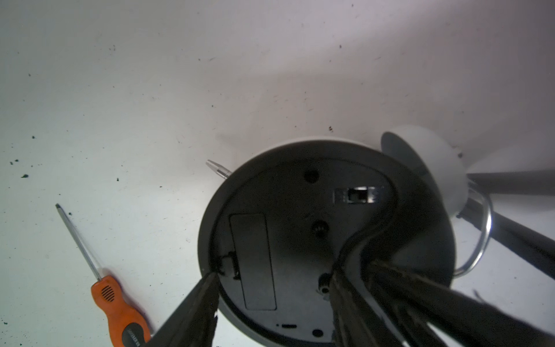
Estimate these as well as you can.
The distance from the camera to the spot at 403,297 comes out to 3.0 inches.
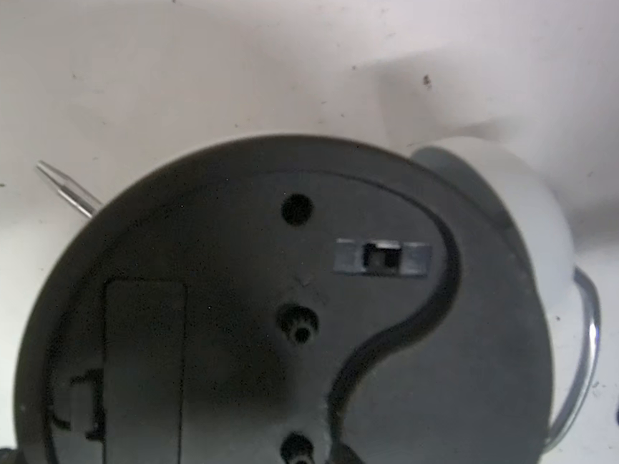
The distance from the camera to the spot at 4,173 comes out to 5.0 inches.
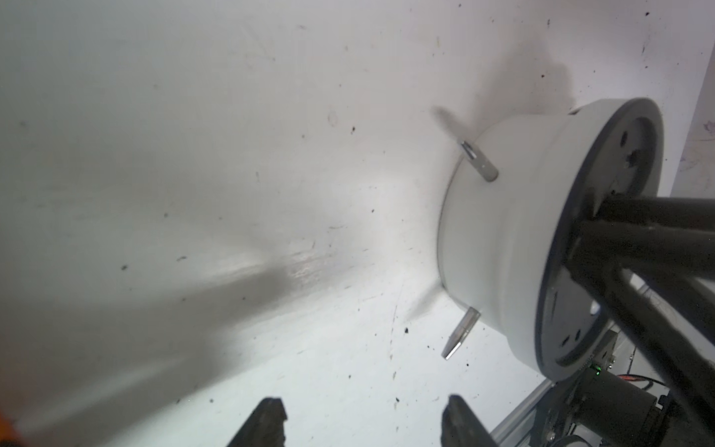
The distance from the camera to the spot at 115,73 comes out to 2.8 inches.
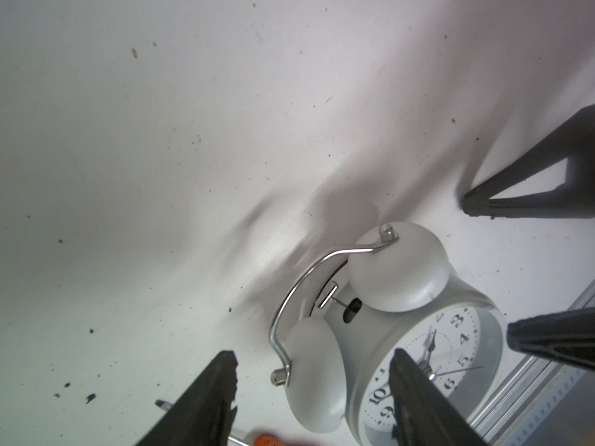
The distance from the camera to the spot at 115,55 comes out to 3.9 inches.
